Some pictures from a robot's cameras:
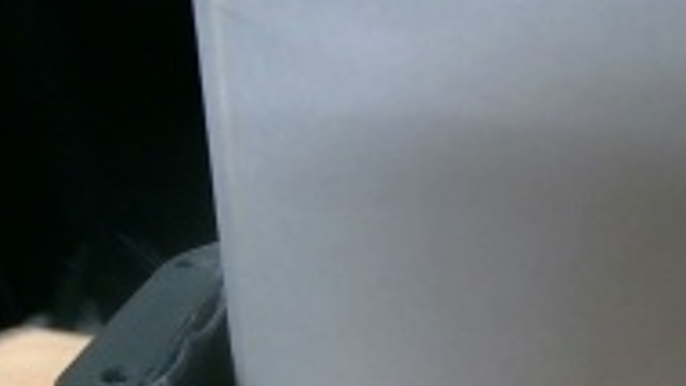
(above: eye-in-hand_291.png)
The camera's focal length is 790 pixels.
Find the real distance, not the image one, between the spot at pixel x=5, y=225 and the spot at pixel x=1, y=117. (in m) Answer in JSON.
{"answer_m": 0.2}

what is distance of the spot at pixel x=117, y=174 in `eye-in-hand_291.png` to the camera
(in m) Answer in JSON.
{"answer_m": 1.5}

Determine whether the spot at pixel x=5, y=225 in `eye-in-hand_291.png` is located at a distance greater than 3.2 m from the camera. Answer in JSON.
{"answer": false}

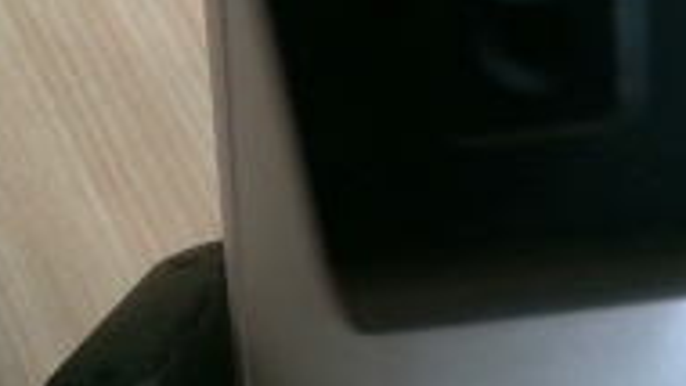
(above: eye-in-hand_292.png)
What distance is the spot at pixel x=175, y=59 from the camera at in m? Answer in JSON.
{"answer_m": 0.2}

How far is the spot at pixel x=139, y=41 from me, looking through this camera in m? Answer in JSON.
{"answer_m": 0.2}

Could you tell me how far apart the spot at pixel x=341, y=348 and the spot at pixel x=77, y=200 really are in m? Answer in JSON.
{"answer_m": 0.1}

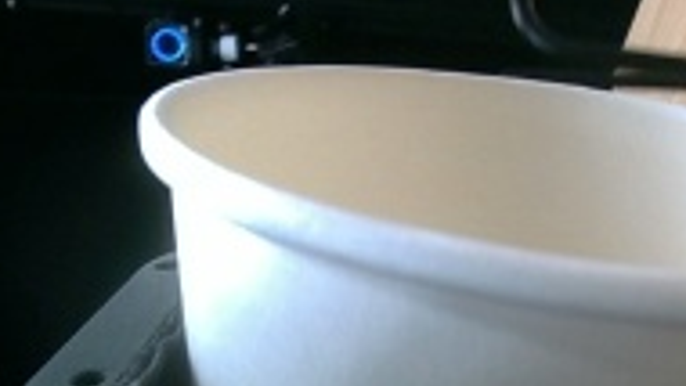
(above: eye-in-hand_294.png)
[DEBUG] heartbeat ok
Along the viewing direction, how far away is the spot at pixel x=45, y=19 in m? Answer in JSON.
{"answer_m": 1.5}

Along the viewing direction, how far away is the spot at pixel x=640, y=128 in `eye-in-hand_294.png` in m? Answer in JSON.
{"answer_m": 0.1}

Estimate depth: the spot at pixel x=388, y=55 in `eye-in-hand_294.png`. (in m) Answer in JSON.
{"answer_m": 1.5}

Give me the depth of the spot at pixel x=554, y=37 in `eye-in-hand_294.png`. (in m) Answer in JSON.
{"answer_m": 0.2}

